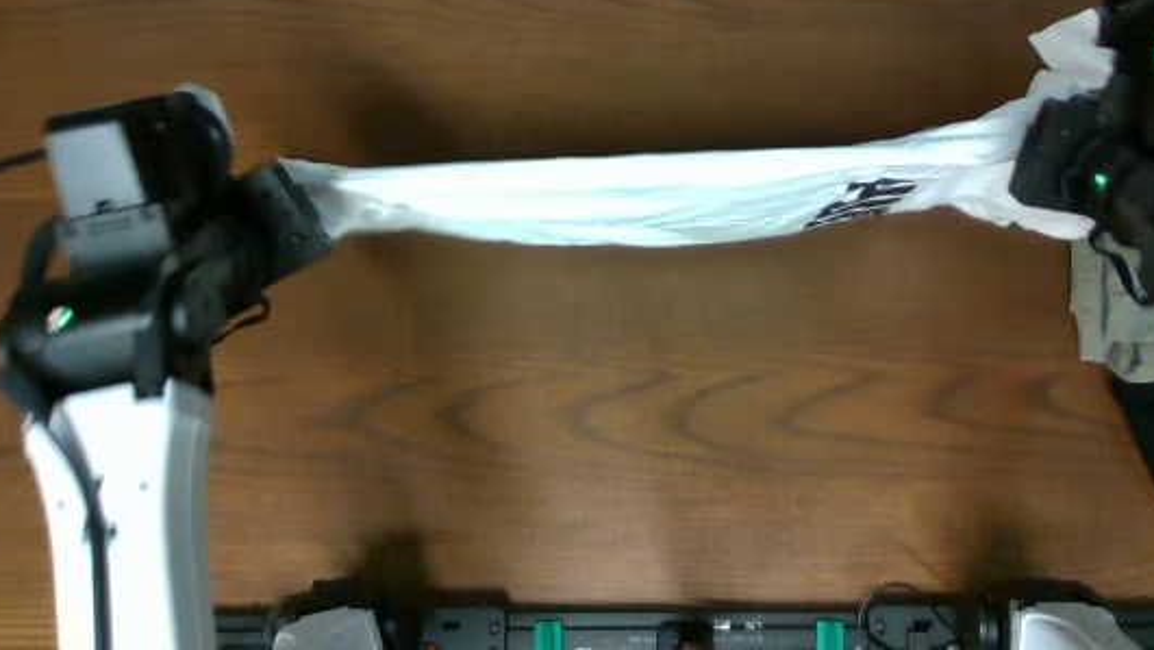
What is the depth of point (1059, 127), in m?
0.581
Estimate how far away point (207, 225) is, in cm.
55.4
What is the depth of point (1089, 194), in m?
0.562
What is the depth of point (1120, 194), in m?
0.530
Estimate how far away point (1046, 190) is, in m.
0.596
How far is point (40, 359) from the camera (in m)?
0.430
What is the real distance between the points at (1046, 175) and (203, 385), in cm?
48.0
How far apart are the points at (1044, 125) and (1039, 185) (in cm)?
3.8
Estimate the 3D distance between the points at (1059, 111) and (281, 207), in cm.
46.6
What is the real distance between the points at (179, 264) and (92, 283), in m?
0.039
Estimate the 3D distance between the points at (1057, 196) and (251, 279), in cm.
47.9
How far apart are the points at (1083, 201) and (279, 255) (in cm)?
48.0
